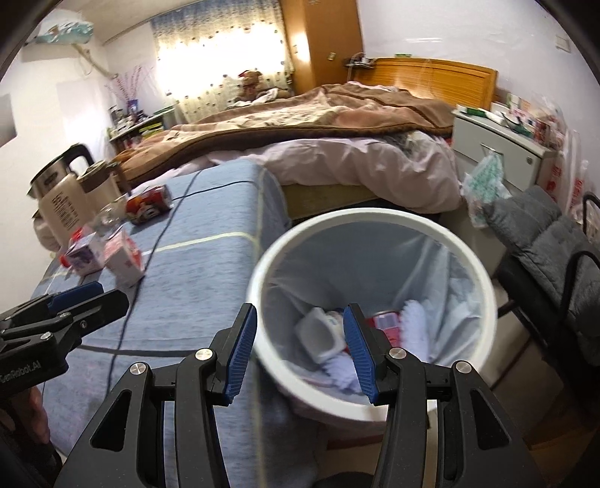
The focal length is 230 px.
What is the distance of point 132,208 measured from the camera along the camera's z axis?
323 mm

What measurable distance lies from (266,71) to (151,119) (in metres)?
1.386

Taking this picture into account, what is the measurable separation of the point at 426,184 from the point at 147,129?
2.564m

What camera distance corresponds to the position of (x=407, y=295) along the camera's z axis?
0.285 metres

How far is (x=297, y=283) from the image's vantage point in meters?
0.275

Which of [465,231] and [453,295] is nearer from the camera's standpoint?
[453,295]

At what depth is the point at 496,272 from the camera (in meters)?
0.673

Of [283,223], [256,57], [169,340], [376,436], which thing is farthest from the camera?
[256,57]

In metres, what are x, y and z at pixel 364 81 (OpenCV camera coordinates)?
(0.578, -1.490, 1.548)

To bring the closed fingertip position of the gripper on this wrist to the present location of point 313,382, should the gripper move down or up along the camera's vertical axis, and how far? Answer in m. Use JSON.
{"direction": "down", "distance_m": 0.086}

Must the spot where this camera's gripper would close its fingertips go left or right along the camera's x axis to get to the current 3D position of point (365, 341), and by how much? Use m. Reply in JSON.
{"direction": "right", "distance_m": 0.026}

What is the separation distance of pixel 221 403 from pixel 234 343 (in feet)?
0.087

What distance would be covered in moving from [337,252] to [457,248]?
151 mm

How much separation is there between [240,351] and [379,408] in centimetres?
10.3

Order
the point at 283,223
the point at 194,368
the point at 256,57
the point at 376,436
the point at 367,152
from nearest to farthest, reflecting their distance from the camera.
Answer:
the point at 194,368 → the point at 376,436 → the point at 283,223 → the point at 367,152 → the point at 256,57

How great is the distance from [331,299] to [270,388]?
0.169 m

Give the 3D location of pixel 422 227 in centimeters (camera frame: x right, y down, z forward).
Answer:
(15.0, -3.1, 25.1)

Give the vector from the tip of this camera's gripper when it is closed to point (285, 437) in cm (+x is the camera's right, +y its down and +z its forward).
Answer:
(-1.3, 12.8, 2.8)

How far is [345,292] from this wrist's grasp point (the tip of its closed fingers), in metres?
0.200

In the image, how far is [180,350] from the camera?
171 millimetres

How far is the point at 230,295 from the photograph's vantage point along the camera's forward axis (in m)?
0.212

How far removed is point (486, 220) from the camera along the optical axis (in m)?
0.352

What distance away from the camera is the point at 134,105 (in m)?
1.766

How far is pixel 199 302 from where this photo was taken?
8.30 inches

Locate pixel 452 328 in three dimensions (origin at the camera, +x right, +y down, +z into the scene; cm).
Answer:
(16.8, 8.2, 20.0)

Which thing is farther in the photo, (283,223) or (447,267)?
(283,223)

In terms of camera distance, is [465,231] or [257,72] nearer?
[465,231]
